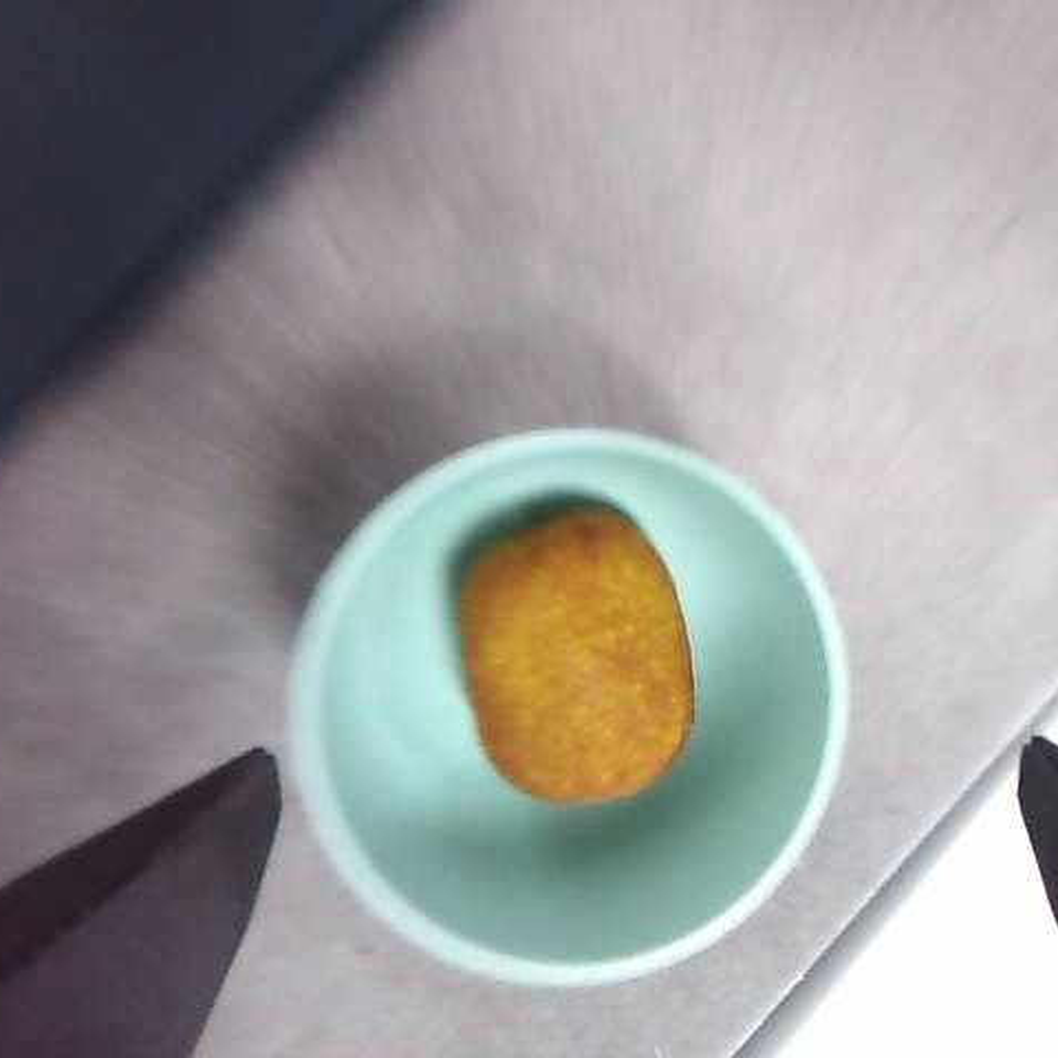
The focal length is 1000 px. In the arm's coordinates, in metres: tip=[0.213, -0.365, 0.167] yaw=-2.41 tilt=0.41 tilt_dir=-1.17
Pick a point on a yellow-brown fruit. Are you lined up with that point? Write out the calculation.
Yellow-brown fruit: pixel (578, 655)
Spot straight below the gripper: (592, 672)
Gap right in the picture ≈ -0.003 m
Gap up in the picture ≈ 0.004 m
Picture right, in the arm's axes = (cos(yaw), sin(yaw)) = (cos(-2.41), sin(-2.41)) = (-0.744, -0.668)
Picture up, in the arm's axes = (-sin(yaw), cos(yaw)) = (0.668, -0.744)
Move = gap right · picture right + gap up · picture up = -0.003 · (-0.744, -0.668) + 0.004 · (0.668, -0.744) = (0.005, -0.001) m
New position = tip + move = (0.213, -0.365) + (0.005, -0.001) = (0.218, -0.366) m
Length of the move = √(0.005² + (-0.001)²) = 0.005 m
Lined up (within 0.02 m)? 0.005 < 0.02, so yes
